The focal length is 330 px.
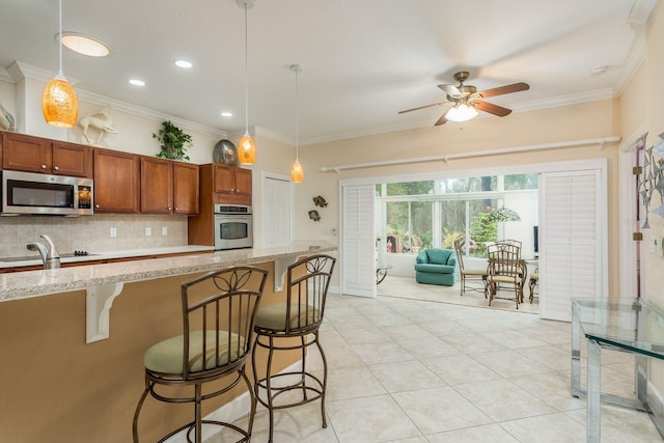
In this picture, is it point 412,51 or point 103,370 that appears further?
point 412,51

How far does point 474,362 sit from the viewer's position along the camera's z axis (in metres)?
3.12

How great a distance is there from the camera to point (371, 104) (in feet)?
14.7

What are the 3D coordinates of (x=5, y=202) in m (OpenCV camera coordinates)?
(-3.06, -0.17, 3.07)

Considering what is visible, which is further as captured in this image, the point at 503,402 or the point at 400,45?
the point at 400,45

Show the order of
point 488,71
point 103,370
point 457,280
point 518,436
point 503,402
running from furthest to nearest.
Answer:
point 457,280 > point 488,71 > point 503,402 > point 518,436 > point 103,370

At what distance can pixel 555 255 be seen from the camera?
435 cm

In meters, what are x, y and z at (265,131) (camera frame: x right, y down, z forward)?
(-1.17, -1.57, 5.71)

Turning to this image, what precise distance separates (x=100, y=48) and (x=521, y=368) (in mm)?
4773

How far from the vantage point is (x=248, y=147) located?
2.59m

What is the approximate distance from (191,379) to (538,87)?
4.65 m

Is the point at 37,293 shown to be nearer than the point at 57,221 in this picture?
Yes

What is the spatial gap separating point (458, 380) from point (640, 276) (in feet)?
9.02

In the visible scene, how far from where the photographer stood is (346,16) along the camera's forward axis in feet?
8.47

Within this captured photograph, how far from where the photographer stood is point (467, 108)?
3484 mm

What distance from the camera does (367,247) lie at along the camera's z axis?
18.9 feet

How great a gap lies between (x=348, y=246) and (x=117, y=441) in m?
4.55

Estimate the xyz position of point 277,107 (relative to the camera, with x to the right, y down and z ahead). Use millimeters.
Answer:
(-761, -1595, 4582)

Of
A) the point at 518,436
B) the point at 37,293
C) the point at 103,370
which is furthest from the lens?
the point at 518,436

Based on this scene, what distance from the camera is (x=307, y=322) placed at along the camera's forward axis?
6.97 ft

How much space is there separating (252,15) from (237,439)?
301cm

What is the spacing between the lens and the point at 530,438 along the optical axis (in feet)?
6.64

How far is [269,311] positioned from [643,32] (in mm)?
3803
